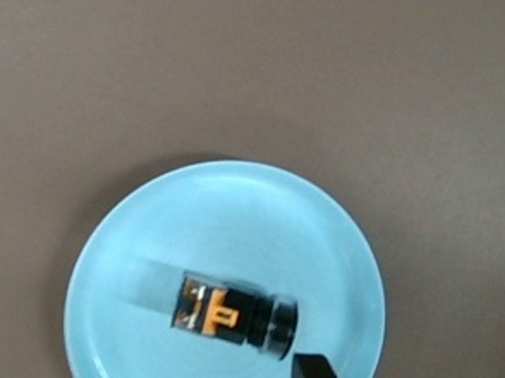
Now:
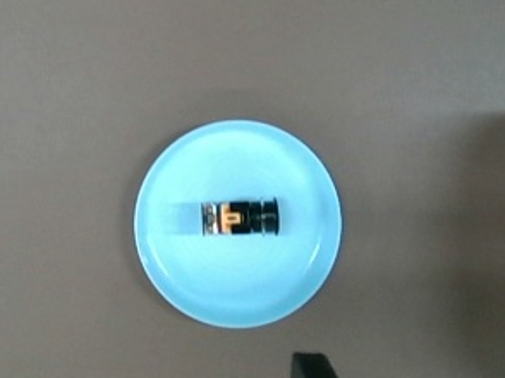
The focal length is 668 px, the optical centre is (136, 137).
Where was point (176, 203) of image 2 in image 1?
[145, 258]
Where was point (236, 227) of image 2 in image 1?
[224, 330]
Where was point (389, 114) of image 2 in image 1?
[491, 229]
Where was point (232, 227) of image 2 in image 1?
[219, 329]
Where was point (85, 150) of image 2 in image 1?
[36, 136]
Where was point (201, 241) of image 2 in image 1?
[165, 330]
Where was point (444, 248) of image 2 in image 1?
out of view
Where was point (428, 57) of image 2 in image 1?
out of view
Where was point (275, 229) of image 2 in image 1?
[282, 352]
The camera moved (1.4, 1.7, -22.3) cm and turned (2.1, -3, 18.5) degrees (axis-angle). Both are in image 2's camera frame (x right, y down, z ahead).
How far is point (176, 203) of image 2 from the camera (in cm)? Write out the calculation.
In image 1: (145, 258)
Lens distortion: small
Corrected for the turn = (145, 258) rotated by (-2.1, 3, -18.5) degrees = (222, 269)
Parallax in y = 269 - 203 = 66 px
Pixels from centre = 269 - 137 = 132 px
Depth = (focal length · move down - pixels from centre · move ahead) / parallax = (668 · 1.7 - 132 · (-22.3)) / 66 = (1135.6 - (-2943.6)) / 66 = 4079.2 / 66 = 61.8 cm
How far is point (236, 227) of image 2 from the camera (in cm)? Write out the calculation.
In image 1: (224, 330)
Lens distortion: small
Corrected for the turn = (224, 330) rotated by (-2.1, 3, -18.5) degrees = (323, 314)
Parallax in x = 323 - 236 = 87 px
Pixels from centre = 323 - 136 = 187 px
Depth = (focal length · move right - pixels from centre · move ahead) / parallax = (668 · 1.4 - 187 · (-22.3)) / 87 = (935.2 - (-4170.1)) / 87 = 5105.3 / 87 = 58.7 cm
